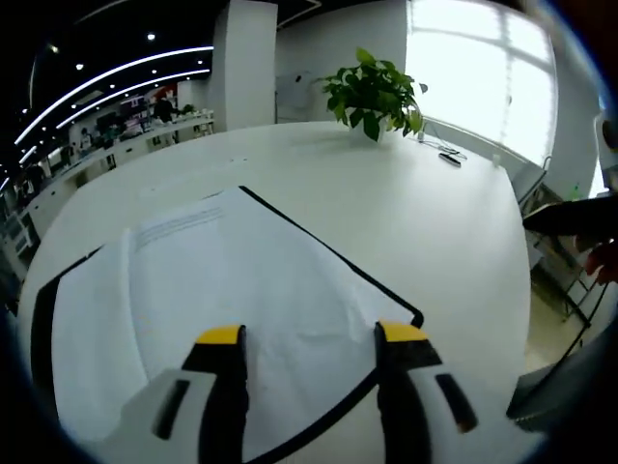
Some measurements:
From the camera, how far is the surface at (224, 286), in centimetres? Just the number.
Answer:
15.2
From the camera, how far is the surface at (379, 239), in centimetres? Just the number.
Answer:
22.5
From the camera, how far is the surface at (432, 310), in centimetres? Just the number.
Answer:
14.6
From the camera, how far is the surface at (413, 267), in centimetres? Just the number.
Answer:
18.9
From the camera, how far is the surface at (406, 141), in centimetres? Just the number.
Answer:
82.1
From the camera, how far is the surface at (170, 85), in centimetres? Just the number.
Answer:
374.5
